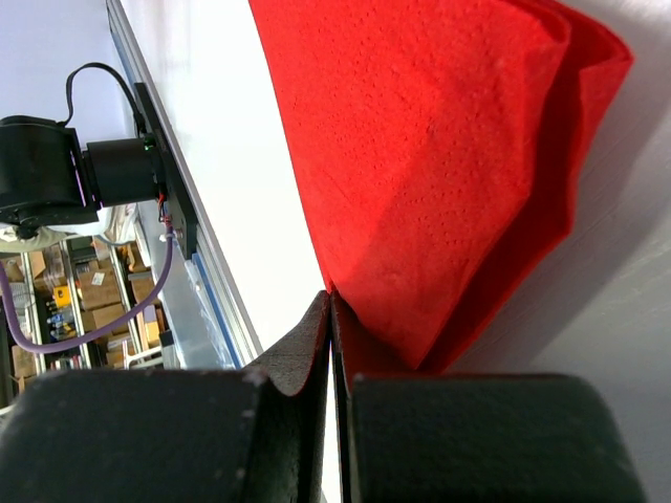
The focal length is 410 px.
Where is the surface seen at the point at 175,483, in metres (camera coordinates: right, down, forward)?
(-0.011, 0.016, 0.028)

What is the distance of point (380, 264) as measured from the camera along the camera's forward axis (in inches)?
4.16

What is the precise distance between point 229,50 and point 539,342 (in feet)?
0.618

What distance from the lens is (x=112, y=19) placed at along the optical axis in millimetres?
527

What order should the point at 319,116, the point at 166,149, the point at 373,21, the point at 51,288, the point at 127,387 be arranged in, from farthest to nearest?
the point at 51,288 → the point at 166,149 → the point at 319,116 → the point at 373,21 → the point at 127,387

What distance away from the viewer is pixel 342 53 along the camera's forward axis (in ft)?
0.328

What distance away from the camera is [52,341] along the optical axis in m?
3.653

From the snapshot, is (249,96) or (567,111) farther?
(249,96)

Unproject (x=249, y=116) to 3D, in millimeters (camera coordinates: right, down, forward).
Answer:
(-42, -64, 195)

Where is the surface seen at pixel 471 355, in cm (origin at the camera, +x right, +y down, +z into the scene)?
(3.3, 2.6, 10.1)

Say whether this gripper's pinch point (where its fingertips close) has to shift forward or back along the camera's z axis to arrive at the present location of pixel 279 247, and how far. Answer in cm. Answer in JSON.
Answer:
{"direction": "forward", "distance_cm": 5.1}

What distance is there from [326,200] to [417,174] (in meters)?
0.039

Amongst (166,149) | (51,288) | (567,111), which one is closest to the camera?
(567,111)

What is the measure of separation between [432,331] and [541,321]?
0.079 ft

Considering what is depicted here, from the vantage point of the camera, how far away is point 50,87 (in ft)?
1.974

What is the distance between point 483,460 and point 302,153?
0.111m

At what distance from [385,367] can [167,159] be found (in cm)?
36.1

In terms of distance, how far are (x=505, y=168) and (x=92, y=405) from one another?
69mm

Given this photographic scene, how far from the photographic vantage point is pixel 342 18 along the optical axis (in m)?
0.098

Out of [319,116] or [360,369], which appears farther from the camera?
[319,116]

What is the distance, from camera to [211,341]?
1.349ft

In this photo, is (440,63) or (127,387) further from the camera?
(440,63)

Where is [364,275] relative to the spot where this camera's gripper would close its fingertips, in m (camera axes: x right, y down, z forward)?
(0.010, -0.011, -0.037)

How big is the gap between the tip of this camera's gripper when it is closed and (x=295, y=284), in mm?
47

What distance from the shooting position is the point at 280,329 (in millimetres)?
228

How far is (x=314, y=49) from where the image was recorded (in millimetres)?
110

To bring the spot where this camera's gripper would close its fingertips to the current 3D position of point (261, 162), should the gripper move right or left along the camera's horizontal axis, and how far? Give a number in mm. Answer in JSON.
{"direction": "left", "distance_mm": 33}
